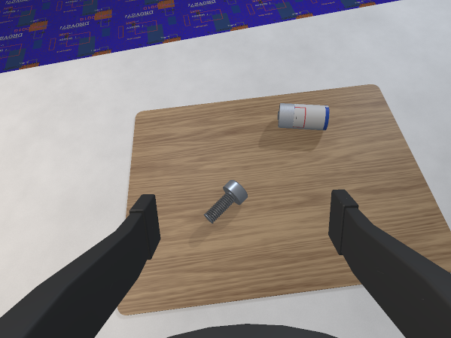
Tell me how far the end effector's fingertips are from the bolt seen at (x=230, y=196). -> 11.4 cm
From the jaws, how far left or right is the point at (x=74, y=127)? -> left 19.2 cm
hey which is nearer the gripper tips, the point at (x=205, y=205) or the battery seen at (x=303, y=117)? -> the point at (x=205, y=205)
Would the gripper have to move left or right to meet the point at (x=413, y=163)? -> right
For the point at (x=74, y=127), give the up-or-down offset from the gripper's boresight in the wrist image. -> up 0.5 cm
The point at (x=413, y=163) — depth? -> 28.1 cm
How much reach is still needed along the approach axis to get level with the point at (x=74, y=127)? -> 19.5 cm
